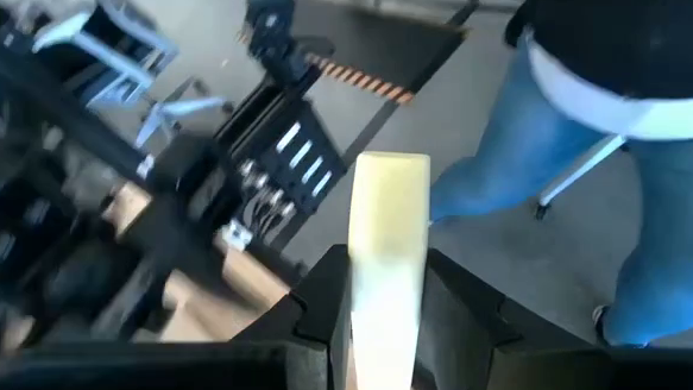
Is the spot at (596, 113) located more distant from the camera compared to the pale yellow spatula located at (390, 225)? yep
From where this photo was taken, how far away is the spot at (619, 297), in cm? approx. 75.9 cm
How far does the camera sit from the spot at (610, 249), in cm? approx. 104.0 cm
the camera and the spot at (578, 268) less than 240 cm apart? yep
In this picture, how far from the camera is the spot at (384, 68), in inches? approx. 73.6 in
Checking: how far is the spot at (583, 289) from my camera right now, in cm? approx. 100.4 cm
